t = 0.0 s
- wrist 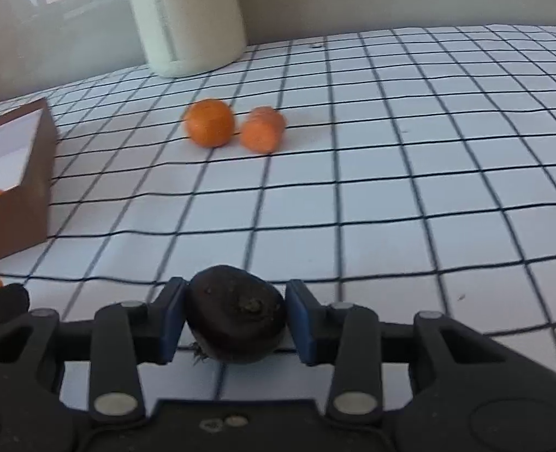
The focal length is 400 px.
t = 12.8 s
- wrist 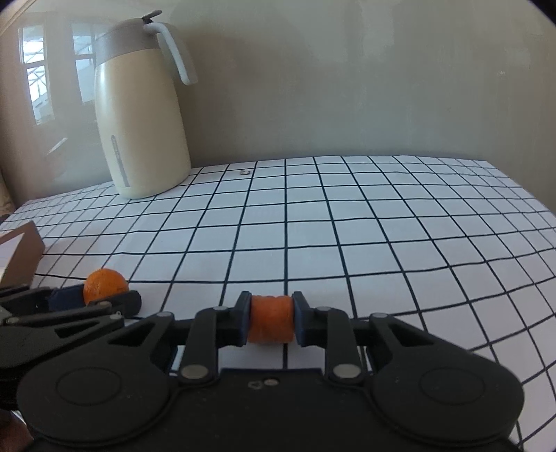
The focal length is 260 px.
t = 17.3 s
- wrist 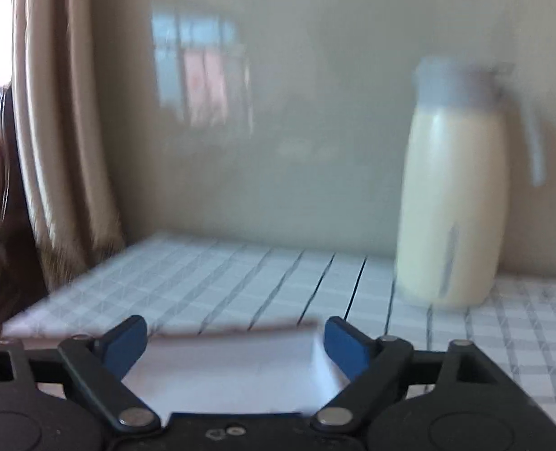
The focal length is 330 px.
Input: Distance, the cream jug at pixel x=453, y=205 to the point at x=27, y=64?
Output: ~70.5 centimeters.
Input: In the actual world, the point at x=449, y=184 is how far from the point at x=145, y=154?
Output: ~51.0 centimeters.
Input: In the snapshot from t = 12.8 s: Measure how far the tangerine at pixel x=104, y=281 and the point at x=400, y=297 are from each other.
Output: ~21.6 centimeters.
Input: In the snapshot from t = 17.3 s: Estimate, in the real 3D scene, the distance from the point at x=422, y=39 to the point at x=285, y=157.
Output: ~26.8 centimeters.
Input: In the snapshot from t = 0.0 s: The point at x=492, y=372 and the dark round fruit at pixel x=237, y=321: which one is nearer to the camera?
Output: The point at x=492, y=372.
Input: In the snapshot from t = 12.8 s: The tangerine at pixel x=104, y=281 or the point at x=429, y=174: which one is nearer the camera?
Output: The tangerine at pixel x=104, y=281.
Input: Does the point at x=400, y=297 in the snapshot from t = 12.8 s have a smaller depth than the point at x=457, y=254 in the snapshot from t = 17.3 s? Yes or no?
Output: Yes.
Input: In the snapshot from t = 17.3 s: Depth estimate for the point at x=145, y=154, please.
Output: ~58.7 centimeters.
